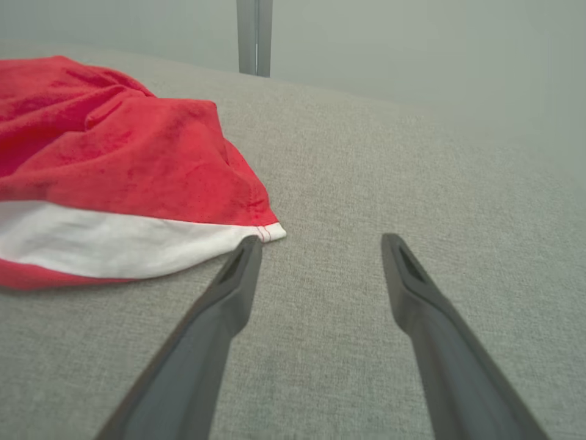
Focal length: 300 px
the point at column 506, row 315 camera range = 17.3cm
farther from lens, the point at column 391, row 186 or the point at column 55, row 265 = The point at column 391, row 186
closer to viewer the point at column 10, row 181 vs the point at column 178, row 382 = The point at column 178, row 382
